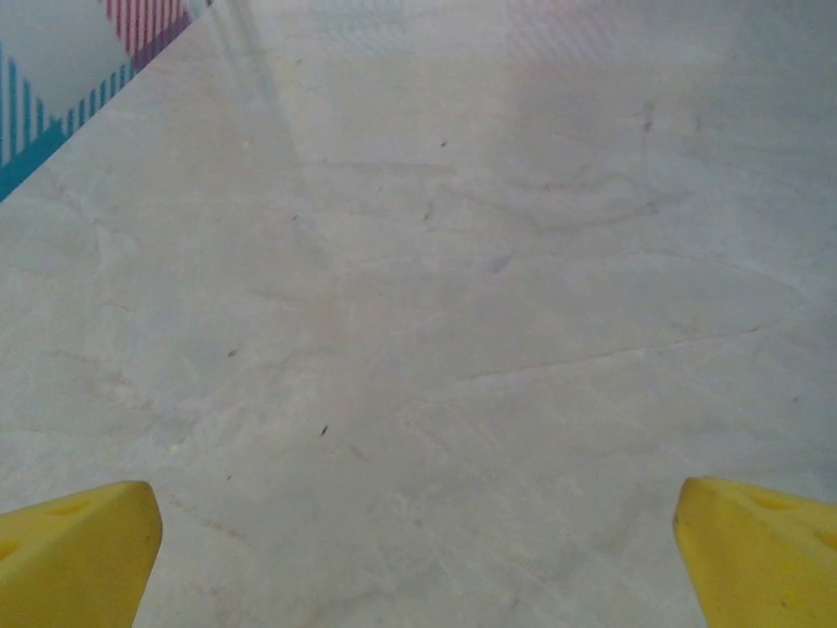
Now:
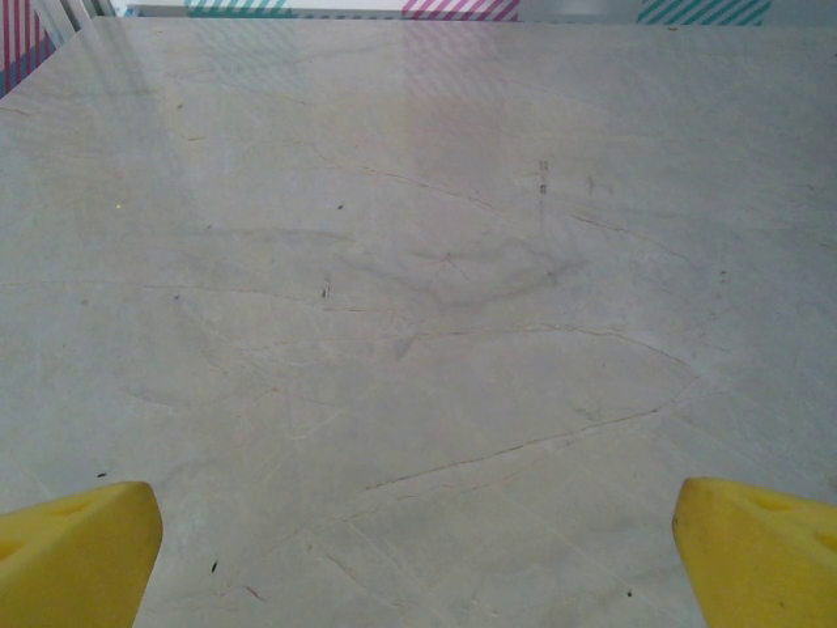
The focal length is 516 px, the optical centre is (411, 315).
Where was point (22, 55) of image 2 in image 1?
[165, 28]
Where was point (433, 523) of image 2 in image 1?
[523, 412]
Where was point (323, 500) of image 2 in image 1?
[422, 385]
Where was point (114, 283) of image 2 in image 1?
[242, 205]
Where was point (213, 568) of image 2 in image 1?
[323, 432]
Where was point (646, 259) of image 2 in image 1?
[756, 192]
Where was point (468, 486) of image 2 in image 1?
[558, 383]
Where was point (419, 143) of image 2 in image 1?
[521, 88]
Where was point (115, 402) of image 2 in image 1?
[243, 298]
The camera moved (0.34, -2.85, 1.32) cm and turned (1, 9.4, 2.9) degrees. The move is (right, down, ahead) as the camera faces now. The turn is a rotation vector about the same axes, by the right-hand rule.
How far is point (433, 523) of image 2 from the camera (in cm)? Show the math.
In image 1: (523, 412)
Lens distortion: small
Corrected for the turn = (523, 412) rotated by (-1, -9.4, -2.9) degrees = (442, 416)
Disparity in y = 416 - 523 = -107 px
Pixels from centre = 416 - 315 = 101 px
Depth = (focal length * move down - pixels from centre * move ahead) / disparity = (516 * (-2.85) - 101 * 1.32) / (-107) = (-1470.6 - 133.32) / (-107) = -1603.92 / (-107) = 15.0 cm
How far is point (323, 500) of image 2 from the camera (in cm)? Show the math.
In image 1: (422, 385)
Lens distortion: small
Corrected for the turn = (422, 385) rotated by (-1, -9.4, -2.9) degrees = (341, 396)
Disparity in y = 396 - 500 = -104 px
Pixels from centre = 396 - 315 = 81 px
Depth = (focal length * move down - pixels from centre * move ahead) / disparity = (516 * (-2.85) - 81 * 1.32) / (-104) = (-1470.6 - 106.92) / (-104) = -1577.52 / (-104) = 15.2 cm
